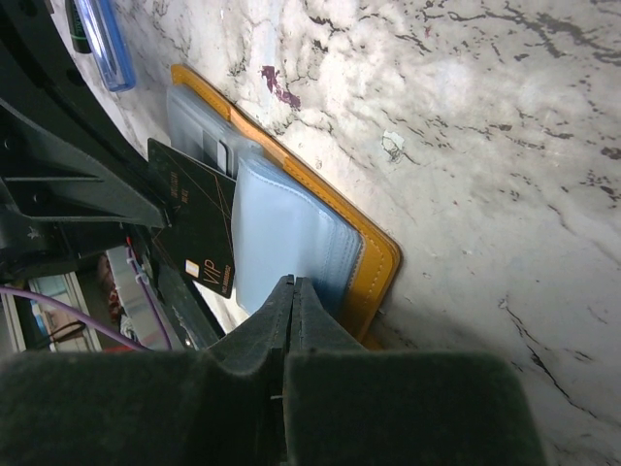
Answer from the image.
How far must the end effector move forward until its tips are level with the dark card @ (199, 228)? [centimeters] Digits only. -> 4.5
Determine the left-right offset of the dark card @ (199, 228) from the fingertips. [centimeters] Digits only. Use signs: + is right. -> -5.1
Do you know how far the fingertips are from the light-blue sleeve @ (291, 228)? [centimeters] Digits only. -> 2.3
